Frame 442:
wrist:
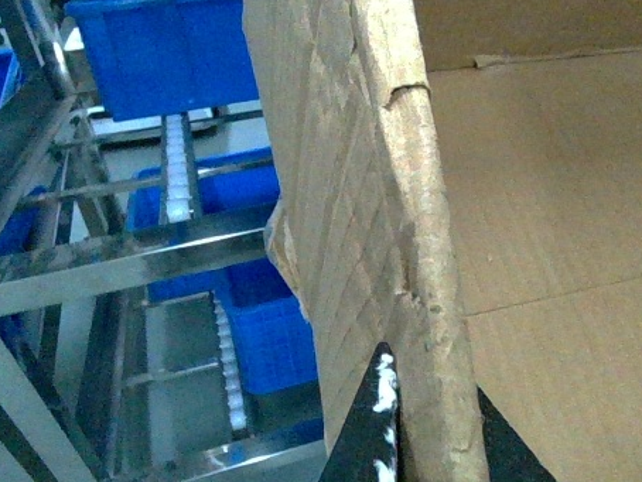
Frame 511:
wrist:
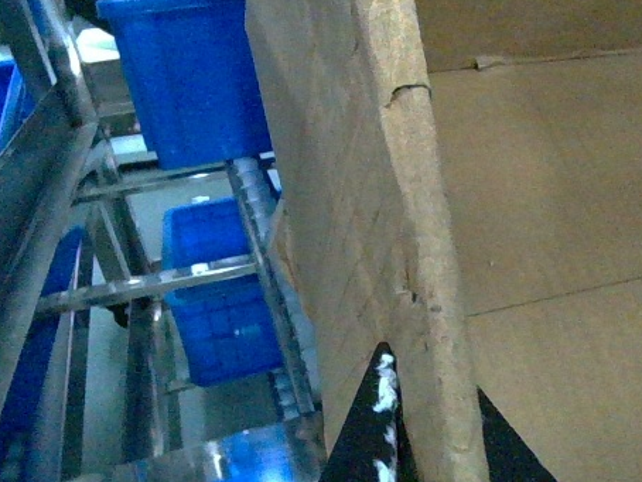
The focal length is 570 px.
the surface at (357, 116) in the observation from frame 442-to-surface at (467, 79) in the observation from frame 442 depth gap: 23 centimeters
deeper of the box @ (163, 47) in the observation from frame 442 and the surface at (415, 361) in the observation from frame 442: The box @ (163, 47) in the observation from frame 442
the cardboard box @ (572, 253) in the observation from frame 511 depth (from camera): 28 centimeters
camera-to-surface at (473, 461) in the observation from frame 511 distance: 7 centimeters
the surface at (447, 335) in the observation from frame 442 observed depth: 7 centimeters
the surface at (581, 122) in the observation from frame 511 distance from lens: 32 centimeters
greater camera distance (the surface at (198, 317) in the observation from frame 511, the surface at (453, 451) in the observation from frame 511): The surface at (198, 317) in the observation from frame 511
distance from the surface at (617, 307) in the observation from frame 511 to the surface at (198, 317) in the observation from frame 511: 64 centimeters
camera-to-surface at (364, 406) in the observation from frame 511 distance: 7 centimeters
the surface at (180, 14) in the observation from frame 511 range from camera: 52 centimeters
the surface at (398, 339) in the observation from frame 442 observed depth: 8 centimeters
